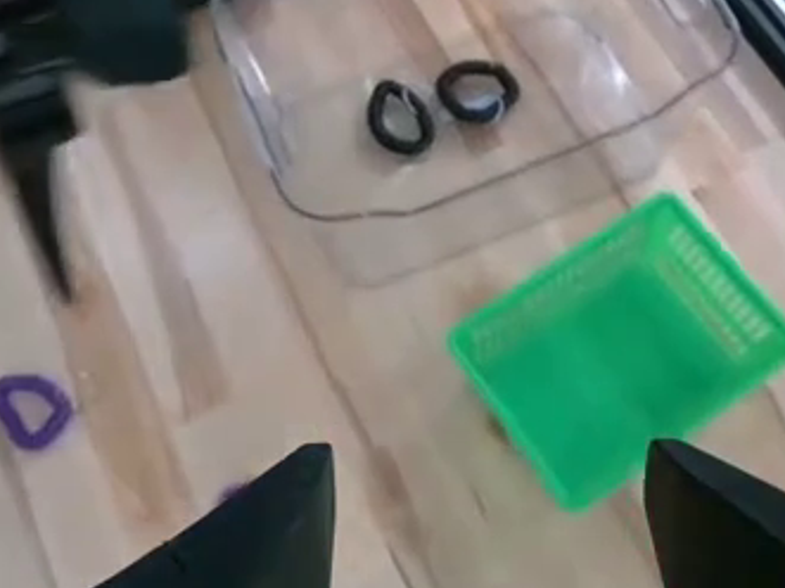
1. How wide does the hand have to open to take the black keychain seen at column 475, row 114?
5.5 cm
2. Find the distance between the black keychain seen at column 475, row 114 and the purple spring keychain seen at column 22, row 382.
32.8 cm
